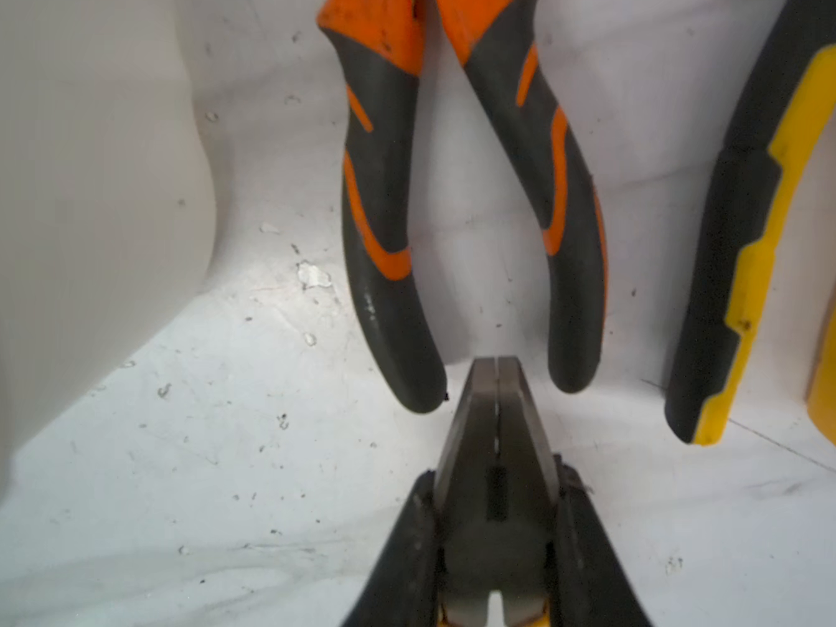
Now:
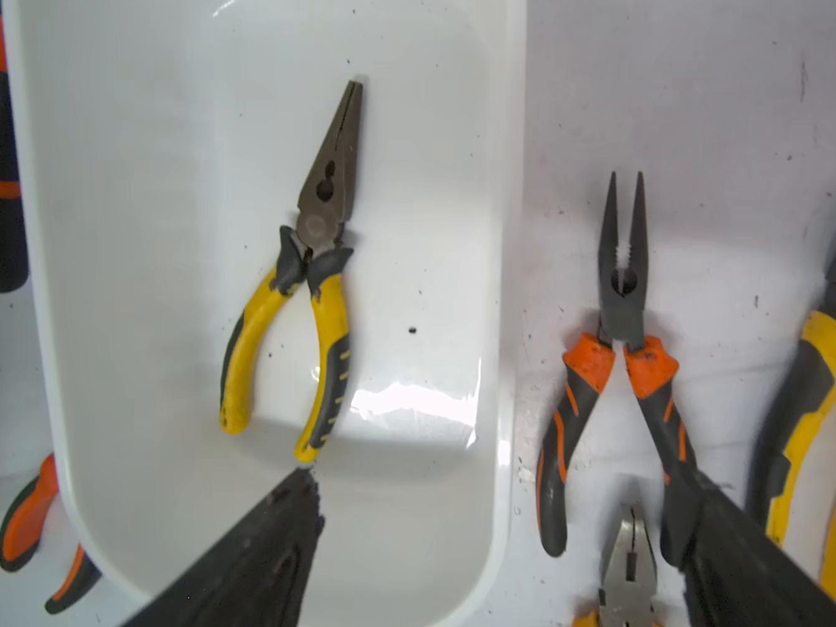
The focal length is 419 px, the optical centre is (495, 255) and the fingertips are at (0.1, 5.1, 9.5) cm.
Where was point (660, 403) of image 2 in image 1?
[503, 62]
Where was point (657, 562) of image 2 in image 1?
[546, 409]
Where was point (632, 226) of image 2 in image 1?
out of view
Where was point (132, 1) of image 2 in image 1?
out of view
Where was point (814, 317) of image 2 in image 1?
out of view
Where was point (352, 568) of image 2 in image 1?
out of view
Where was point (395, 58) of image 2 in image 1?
out of view
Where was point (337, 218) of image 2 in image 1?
out of view
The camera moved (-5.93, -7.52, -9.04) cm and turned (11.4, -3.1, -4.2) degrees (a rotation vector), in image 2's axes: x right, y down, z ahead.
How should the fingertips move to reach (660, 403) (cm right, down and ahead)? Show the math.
Match in image 1: (503, 62)
Lens distortion: small
Without the rotation = (503, 62) rotated by (-11.4, 3.1, 4.2) degrees = (535, 157)
Disparity in y = 157 − 403 = -246 px
Pixels from centre = 157 − 255 = -98 px
Depth = (focal length × move down − pixels from centre × move ahead) ÷ disparity = (419 × (-7.52) − (-98) × (-9.04)) ÷ (-246) = (-3150.88 − 885.92) ÷ (-246) = -4036.8 ÷ (-246) = 16.4 cm
Right of the camera ≈ 6.5 cm
Down from the camera ≈ 5.4 cm
From the fingertips = (right, down, depth) − fingertips = (6.5, 5.4, 16.4) − (0.1, 5.1, 9.5) = (6.4, 0.3, 6.9) cm
Would closing now pinch that exact spot? no
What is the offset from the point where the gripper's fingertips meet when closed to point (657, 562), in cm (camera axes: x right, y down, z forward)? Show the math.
Match in image 1: (546, 409)
Lens distortion: small
Without the rotation = (546, 409) rotated by (-11.4, 3.1, 4.2) degrees = (560, 519)
Disparity in x = 560 − 657 = -97 px
Pixels from centre = 560 − 495 = 65 px
Depth = (focal length × move right − pixels from centre × move ahead) ÷ disparity = (419 × (-5.93) − 65 × (-9.04)) ÷ (-97) = (-2484.67 − (-587.6)) ÷ (-97) = -1897.07 ÷ (-97) = 19.6 cm
Right of the camera ≈ 7.6 cm
Down from the camera ≈ 13.5 cm
From the fingertips = (right, down, depth) − fingertips = (7.6, 13.5, 19.6) − (0.1, 5.1, 9.5) = (7.5, 8.4, 10.1) cm
Would closing now pinch that exact spot? no
